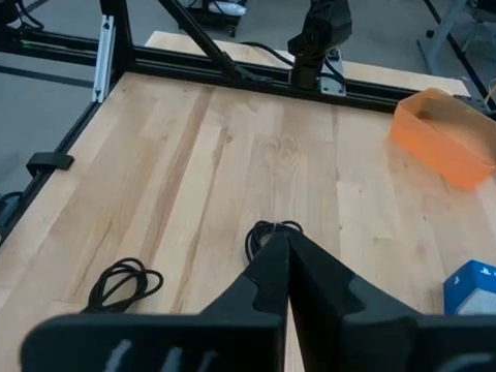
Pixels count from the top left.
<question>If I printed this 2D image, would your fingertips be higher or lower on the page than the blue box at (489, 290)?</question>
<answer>higher</answer>
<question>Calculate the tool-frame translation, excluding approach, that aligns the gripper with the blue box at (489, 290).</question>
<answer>24.2 cm right; 17.3 cm down</answer>
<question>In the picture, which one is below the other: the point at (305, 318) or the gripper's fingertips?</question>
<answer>the point at (305, 318)</answer>
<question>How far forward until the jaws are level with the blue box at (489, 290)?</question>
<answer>19.7 cm</answer>
